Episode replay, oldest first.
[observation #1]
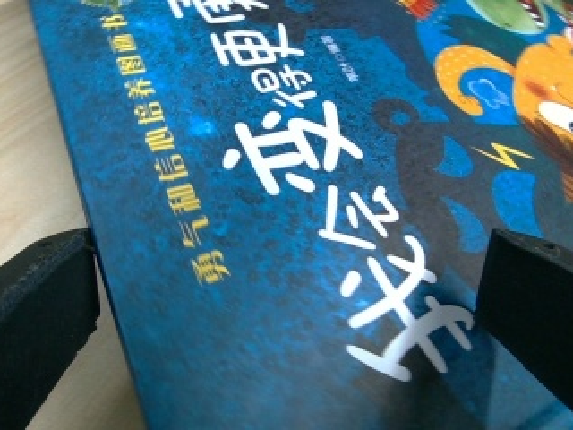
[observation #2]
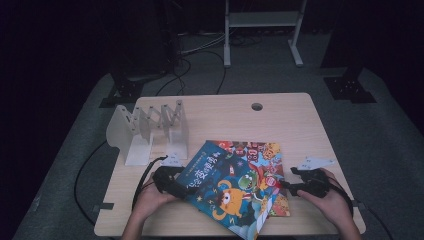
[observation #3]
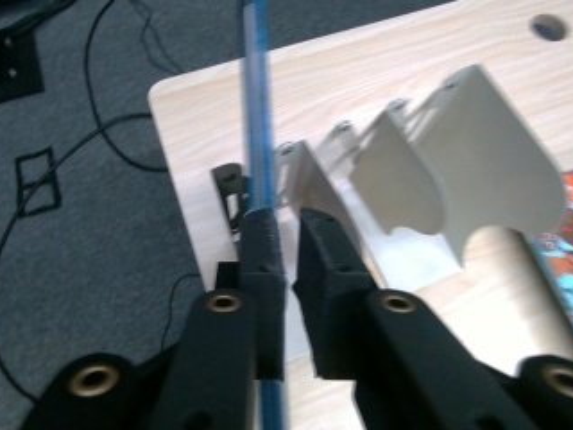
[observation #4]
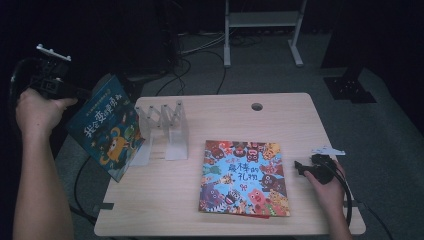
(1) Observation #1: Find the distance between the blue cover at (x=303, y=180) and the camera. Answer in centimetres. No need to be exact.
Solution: 11 centimeters
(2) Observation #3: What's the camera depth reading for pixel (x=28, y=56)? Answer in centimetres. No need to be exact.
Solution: 124 centimeters
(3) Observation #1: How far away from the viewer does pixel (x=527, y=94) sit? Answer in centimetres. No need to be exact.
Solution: 17 centimeters
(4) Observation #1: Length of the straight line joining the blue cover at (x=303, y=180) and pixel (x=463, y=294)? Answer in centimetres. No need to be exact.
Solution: 5 centimeters
